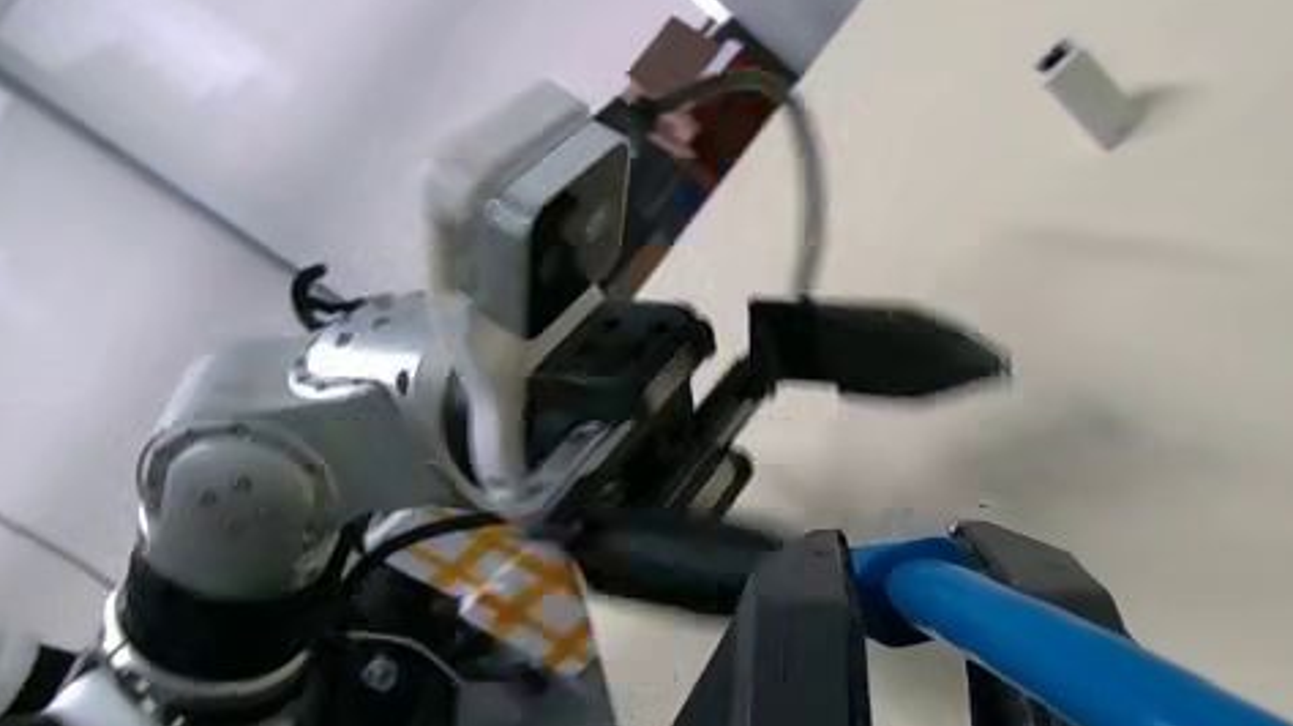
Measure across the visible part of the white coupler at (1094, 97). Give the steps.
Physical size ≈ 4.1 cm
Edge pixels: (1049, 52), (1128, 131)
Apparent size = √((1128 − 1049)² + (131 − 52)²) = 112 px
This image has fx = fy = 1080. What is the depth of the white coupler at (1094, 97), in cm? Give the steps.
Distance = focal length × physical size ÷ apparent size = 1080 × 4.1 ÷ 112 = 39.5 cm
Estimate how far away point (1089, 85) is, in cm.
36.7
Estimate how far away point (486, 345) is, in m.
0.244
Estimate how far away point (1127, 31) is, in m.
0.422
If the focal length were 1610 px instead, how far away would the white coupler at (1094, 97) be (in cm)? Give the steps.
Distance = focal length × physical size ÷ apparent size = 1610 × 4.1 ÷ 112 = 58.9 cm
